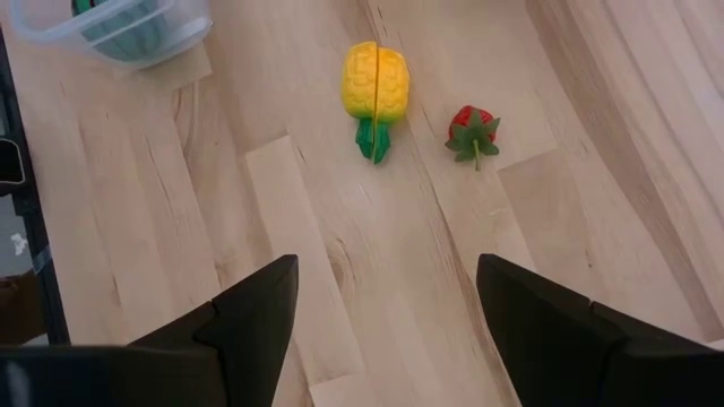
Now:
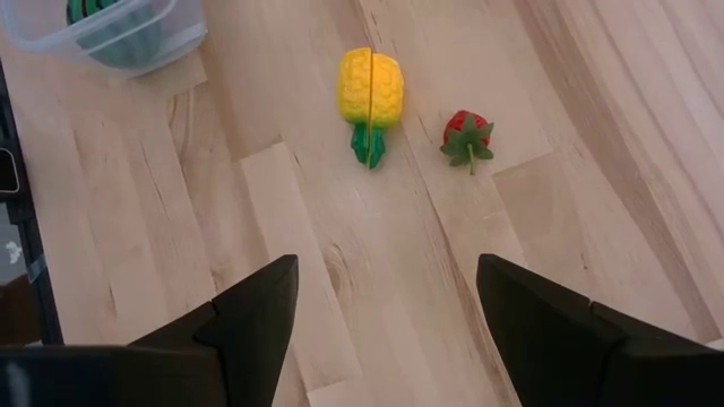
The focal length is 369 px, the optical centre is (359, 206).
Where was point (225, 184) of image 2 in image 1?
[230, 178]
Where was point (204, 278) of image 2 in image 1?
[208, 272]
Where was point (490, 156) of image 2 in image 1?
[495, 152]
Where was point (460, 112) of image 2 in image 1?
[466, 107]
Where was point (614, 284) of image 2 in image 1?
[619, 281]
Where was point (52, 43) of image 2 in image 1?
[58, 34]
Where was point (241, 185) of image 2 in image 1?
[245, 179]
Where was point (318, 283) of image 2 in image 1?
[322, 277]
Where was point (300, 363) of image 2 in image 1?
[302, 358]
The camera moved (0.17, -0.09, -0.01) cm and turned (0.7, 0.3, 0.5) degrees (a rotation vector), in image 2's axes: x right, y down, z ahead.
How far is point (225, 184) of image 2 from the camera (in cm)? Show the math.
Match in image 1: (230, 178)
Lens distortion: small
Corrected for the turn = (230, 178) rotated by (-0.7, -0.3, -0.5) degrees = (228, 184)
Parallax in x = 228 - 225 = 3 px, too small to triangulate
Estimated depth ≈ 30.1 cm
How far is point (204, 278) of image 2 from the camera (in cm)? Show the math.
Match in image 1: (208, 272)
Lens distortion: small
Corrected for the turn = (208, 272) rotated by (-0.7, -0.3, -0.5) degrees = (206, 278)
Parallax in x = 206 - 204 = 2 px, too small to triangulate
Estimated depth ≈ 29.5 cm
